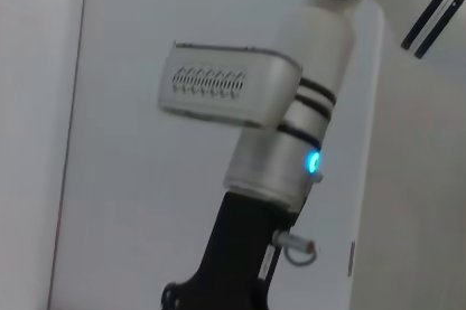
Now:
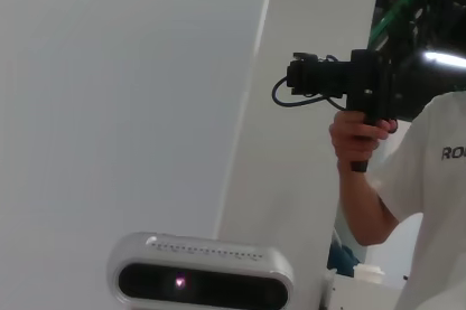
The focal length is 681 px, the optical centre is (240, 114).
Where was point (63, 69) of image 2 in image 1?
out of view
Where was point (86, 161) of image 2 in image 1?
[247, 13]
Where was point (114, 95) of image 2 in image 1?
out of view
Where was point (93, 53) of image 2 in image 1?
out of view
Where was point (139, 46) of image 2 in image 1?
out of view
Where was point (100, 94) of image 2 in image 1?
out of view
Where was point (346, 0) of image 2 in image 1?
out of view
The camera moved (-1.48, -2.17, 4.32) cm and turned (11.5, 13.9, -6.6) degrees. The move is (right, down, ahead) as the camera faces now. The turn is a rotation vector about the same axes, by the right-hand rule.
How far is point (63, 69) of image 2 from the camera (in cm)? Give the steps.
Match in image 1: out of view, so can't triangulate
Estimated depth: about 82.5 cm
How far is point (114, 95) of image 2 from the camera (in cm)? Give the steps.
Match in image 1: out of view, so can't triangulate
Estimated depth: about 82.4 cm
